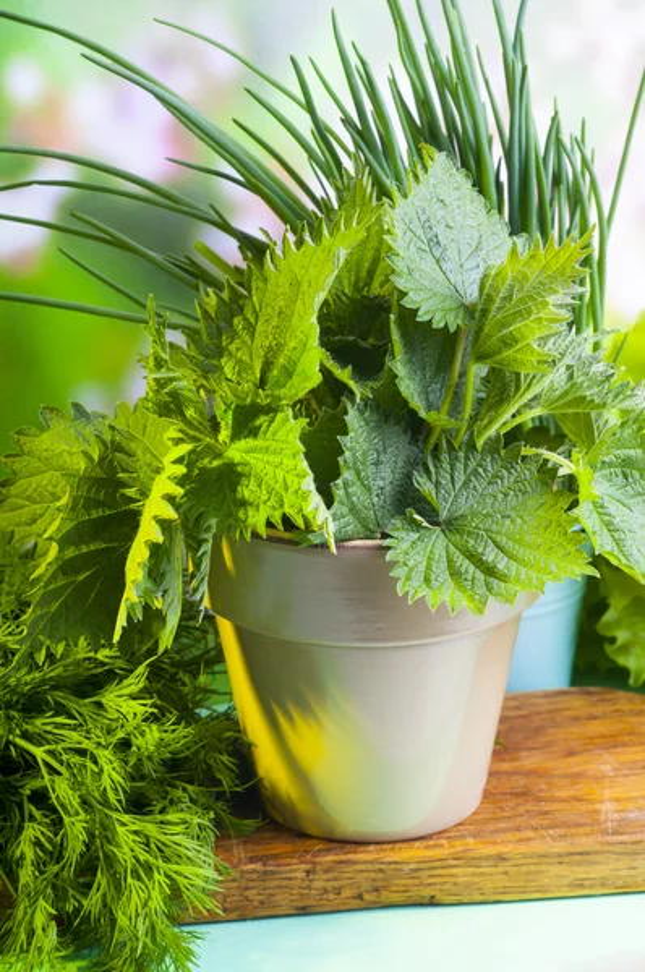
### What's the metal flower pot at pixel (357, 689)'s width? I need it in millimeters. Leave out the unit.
129

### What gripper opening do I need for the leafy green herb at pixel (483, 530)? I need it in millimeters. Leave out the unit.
58

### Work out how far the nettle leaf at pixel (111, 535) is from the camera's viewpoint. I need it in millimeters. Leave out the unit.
568

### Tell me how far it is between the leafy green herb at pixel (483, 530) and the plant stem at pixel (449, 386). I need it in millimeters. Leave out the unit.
54

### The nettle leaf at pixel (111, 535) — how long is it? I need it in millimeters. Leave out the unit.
84

